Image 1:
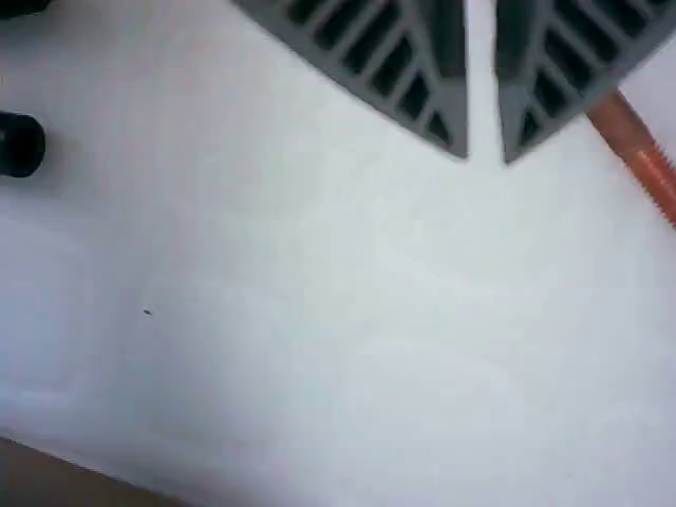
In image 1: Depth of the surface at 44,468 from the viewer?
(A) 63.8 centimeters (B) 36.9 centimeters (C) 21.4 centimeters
(C) 21.4 centimeters
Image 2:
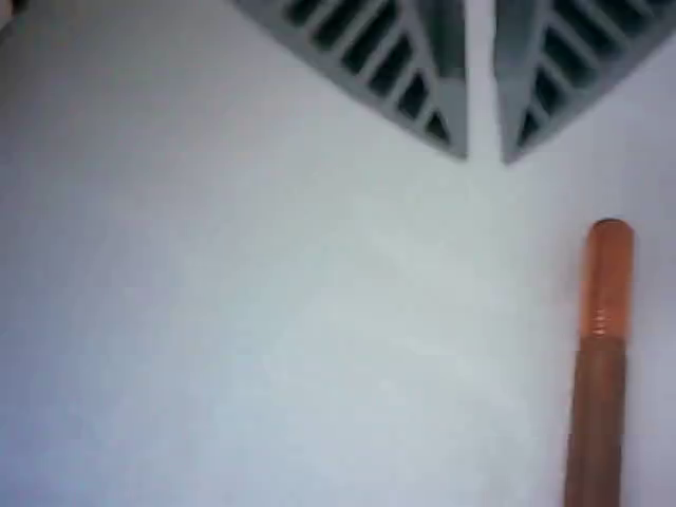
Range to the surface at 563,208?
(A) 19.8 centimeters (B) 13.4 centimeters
(A) 19.8 centimeters
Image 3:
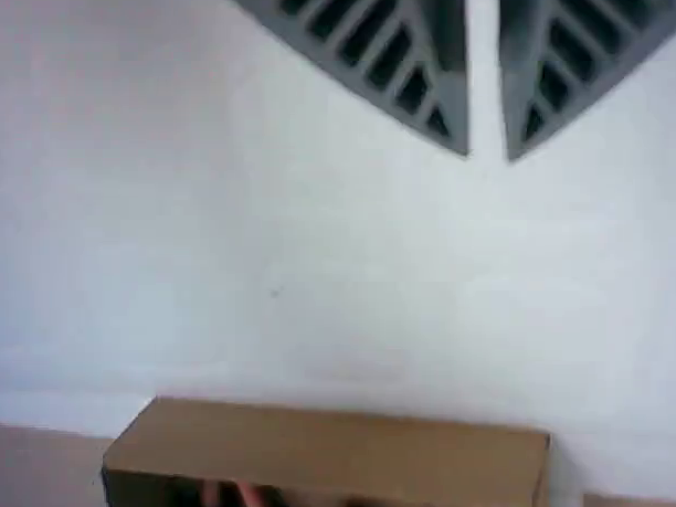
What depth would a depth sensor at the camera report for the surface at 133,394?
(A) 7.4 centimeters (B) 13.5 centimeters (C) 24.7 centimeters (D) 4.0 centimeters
(C) 24.7 centimeters
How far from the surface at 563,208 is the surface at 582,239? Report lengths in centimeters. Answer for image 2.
1.7 centimeters.
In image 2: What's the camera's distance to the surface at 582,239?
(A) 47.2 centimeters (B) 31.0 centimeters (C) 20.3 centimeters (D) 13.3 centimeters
(C) 20.3 centimeters
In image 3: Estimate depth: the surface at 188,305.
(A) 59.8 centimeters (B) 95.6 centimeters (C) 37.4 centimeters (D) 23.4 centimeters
(D) 23.4 centimeters
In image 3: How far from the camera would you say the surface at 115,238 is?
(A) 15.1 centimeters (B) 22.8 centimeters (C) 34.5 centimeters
(B) 22.8 centimeters
